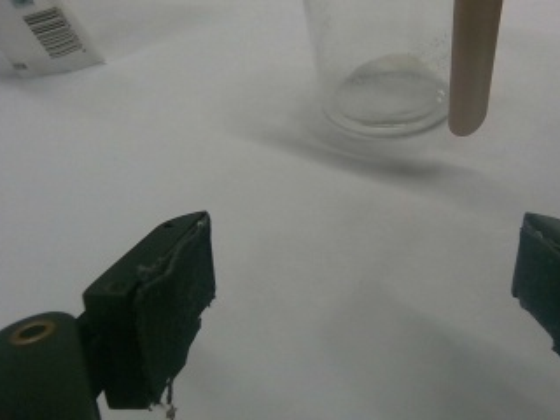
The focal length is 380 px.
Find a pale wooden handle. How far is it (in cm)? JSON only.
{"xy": [475, 60], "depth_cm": 13.9}
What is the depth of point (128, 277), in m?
0.067
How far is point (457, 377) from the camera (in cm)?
11.9
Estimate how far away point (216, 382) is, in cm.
12.6
